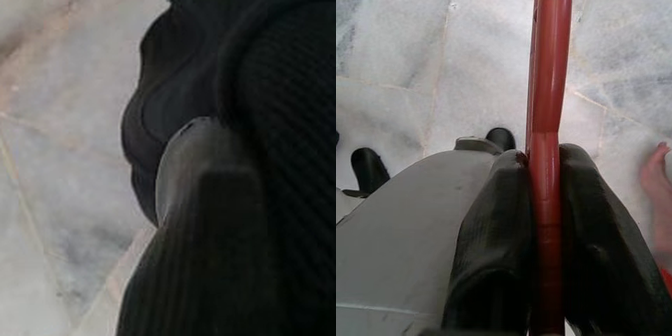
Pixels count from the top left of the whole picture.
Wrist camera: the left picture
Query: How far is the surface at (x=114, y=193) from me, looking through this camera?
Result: Approx. 69.0cm
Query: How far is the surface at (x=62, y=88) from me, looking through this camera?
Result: Approx. 69.3cm
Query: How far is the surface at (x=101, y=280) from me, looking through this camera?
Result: Approx. 69.7cm
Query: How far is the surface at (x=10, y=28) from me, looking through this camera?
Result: Approx. 70.1cm
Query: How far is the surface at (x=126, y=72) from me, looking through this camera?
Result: Approx. 67.9cm
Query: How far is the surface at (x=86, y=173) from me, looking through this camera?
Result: Approx. 69.4cm
